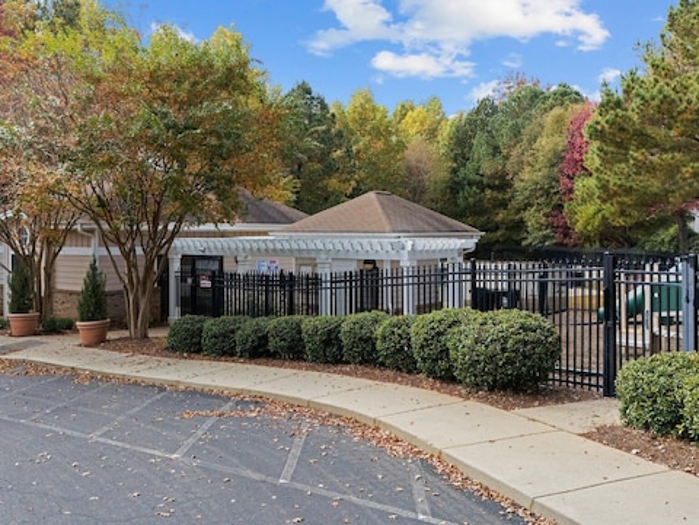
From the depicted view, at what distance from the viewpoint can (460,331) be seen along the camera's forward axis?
8.93 metres

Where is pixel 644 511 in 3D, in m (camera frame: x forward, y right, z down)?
(4.94, 2.14, 1.80)

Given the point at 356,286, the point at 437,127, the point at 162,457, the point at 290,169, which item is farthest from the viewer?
the point at 437,127

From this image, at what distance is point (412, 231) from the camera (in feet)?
60.9

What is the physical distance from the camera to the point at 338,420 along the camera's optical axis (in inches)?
319

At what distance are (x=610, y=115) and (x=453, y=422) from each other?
1583cm

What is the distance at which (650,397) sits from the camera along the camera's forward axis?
263 inches

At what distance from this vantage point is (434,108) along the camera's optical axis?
65.9 m

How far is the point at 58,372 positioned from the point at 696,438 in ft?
33.4

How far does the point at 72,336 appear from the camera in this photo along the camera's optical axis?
653 inches

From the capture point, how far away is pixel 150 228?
14305mm

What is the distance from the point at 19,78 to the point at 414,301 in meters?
10.2

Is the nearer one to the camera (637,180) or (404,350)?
(404,350)

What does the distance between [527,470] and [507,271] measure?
4074 mm

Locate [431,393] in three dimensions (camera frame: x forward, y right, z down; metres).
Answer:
(8.94, 1.08, 1.71)

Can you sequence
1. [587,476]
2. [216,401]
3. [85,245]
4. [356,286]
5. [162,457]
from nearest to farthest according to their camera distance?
[587,476] < [162,457] < [216,401] < [356,286] < [85,245]

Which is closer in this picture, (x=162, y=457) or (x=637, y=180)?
(x=162, y=457)

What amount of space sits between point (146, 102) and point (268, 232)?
9881 mm

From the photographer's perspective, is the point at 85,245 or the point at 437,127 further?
the point at 437,127

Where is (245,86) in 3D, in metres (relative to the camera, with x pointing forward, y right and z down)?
(13.80, -2.11, -3.55)

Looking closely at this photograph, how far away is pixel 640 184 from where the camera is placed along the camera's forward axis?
21.3 m

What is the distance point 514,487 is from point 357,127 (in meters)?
39.6

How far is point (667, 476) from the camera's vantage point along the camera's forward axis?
566cm
